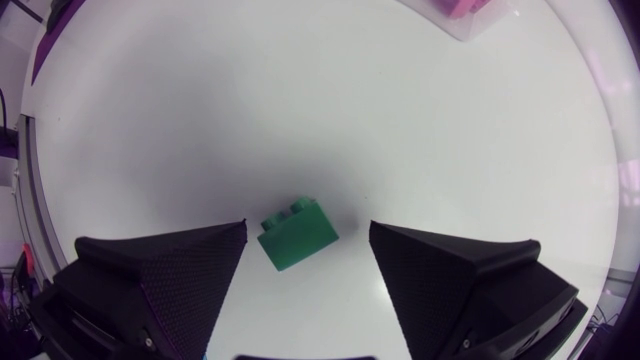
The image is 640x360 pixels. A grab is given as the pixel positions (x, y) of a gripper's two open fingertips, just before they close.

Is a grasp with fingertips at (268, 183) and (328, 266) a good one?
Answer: Yes

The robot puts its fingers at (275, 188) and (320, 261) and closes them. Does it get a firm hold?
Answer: Yes

